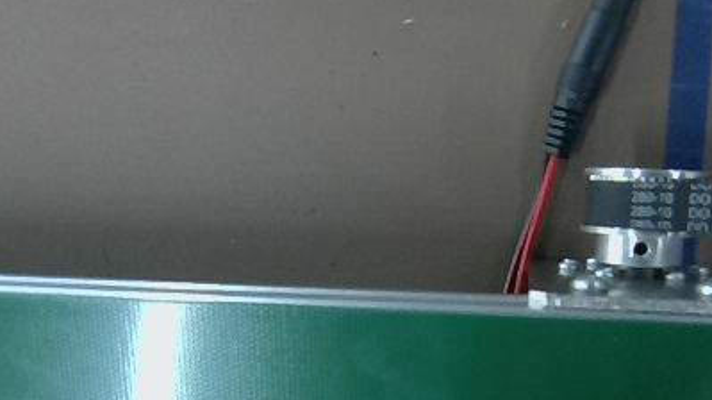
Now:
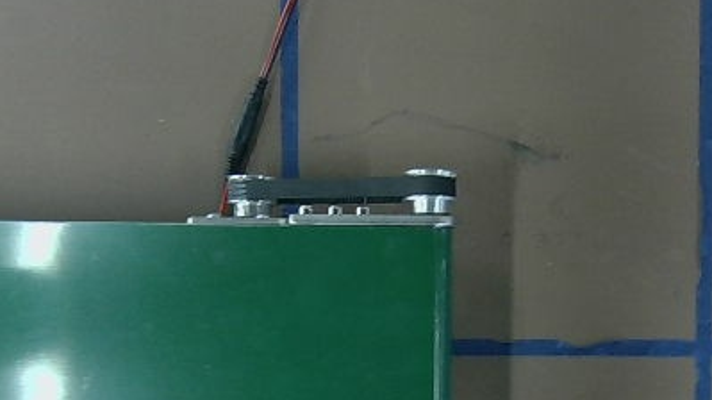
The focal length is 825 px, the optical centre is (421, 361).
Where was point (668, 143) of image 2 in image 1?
out of view
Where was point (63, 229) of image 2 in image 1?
[226, 307]
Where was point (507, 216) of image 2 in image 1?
out of view
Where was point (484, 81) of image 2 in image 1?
out of view
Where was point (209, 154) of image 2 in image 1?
[512, 98]
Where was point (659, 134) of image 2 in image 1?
out of view
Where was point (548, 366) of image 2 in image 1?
out of view
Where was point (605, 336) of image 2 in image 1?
out of view
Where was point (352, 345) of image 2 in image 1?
out of view
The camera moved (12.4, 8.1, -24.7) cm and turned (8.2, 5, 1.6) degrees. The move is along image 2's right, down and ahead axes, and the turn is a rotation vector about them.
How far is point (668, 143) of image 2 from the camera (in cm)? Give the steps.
Same point in image 1: out of view, so can't triangulate
Depth by eye ≈ 47.1 cm
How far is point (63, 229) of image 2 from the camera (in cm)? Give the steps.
Same point in image 1: (226, 307)
Lens distortion: small
Corrected for the turn = (226, 307) rotated by (-8.2, -5, -1.6) degrees = (148, 432)
Disparity in y = 432 - 229 = 203 px
Pixels from centre = 432 - 361 = 71 px
Depth = (focal length · move down - pixels from centre · move ahead) / disparity = (825 · 8.1 - 71 · (-24.7)) / 203 = (6682.5 - (-1753.7)) / 203 = 8436.2 / 203 = 41.6 cm
